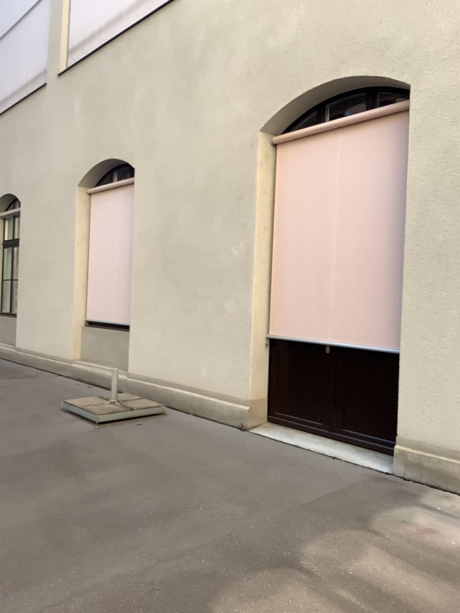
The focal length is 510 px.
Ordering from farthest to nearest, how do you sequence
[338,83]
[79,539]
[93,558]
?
[338,83], [79,539], [93,558]

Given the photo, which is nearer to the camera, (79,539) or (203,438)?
(79,539)

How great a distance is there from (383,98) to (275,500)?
11.7 ft

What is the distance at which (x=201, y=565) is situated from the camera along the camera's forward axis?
266cm

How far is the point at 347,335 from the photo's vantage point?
475cm

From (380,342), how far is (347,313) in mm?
458

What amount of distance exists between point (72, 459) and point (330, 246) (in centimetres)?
299

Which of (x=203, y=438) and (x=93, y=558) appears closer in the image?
(x=93, y=558)

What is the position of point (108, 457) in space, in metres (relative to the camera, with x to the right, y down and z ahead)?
(-1.02, 1.26, 4.25)

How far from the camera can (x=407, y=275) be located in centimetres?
409

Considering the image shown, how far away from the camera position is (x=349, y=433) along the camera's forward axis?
4.82m

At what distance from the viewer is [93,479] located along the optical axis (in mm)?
3783

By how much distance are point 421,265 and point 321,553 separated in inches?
90.1

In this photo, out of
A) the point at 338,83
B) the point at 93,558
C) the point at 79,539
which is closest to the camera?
the point at 93,558

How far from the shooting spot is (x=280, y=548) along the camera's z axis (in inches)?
112

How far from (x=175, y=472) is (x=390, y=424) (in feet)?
6.92

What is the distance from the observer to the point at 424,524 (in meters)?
3.21

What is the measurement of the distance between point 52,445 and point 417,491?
3016 millimetres

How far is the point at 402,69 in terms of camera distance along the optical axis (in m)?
4.20

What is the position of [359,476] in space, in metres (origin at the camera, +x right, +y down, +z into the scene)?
(1.01, 1.36, 4.06)

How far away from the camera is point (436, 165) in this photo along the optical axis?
396 cm

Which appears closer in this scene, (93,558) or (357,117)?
(93,558)

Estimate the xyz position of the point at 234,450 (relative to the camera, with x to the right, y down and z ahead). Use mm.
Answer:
(34, 1302, 4605)
